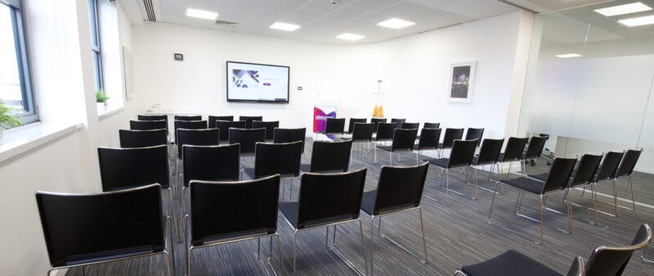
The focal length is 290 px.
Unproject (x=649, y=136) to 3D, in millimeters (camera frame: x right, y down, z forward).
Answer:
(4800, -24, 4387)

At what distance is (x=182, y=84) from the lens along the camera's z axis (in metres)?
7.90

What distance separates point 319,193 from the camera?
2.06 metres

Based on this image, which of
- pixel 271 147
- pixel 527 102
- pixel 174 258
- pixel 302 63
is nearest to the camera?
pixel 174 258

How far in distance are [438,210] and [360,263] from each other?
1730 millimetres

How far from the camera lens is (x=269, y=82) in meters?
8.86

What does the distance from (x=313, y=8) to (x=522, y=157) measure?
179 inches

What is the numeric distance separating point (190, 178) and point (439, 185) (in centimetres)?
380

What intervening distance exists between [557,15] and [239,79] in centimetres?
737

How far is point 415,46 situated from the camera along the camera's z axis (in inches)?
302

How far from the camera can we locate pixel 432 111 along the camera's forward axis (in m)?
7.30

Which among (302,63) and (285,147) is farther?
(302,63)

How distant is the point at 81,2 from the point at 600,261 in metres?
4.33

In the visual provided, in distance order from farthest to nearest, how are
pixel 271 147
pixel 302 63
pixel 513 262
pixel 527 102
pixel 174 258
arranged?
pixel 302 63 → pixel 527 102 → pixel 271 147 → pixel 174 258 → pixel 513 262

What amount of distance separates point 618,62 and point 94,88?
286 inches

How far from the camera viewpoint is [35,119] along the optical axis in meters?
2.68

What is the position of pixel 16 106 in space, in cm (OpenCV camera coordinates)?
(-260, -26, 247)

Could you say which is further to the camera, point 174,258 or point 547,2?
point 547,2

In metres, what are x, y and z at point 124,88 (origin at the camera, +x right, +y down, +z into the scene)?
(-3.87, -0.95, 5.63)

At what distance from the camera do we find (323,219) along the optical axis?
218 cm

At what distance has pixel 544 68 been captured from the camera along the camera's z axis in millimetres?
5578

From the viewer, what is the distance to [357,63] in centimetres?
962

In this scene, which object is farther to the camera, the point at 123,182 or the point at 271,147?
the point at 271,147
